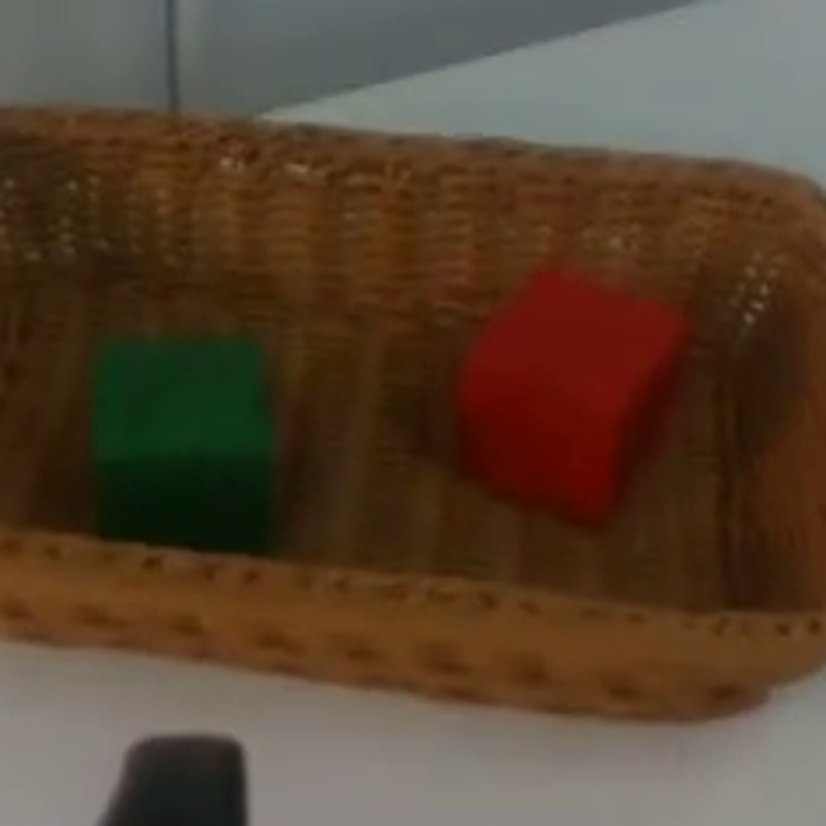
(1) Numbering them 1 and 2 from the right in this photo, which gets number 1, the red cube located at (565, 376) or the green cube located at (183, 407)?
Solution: the red cube
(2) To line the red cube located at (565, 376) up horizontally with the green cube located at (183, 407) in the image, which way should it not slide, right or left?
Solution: right
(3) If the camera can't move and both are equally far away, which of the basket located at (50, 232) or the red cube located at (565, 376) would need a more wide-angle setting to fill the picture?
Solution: the basket
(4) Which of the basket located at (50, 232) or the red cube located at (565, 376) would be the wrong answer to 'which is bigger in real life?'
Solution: the red cube
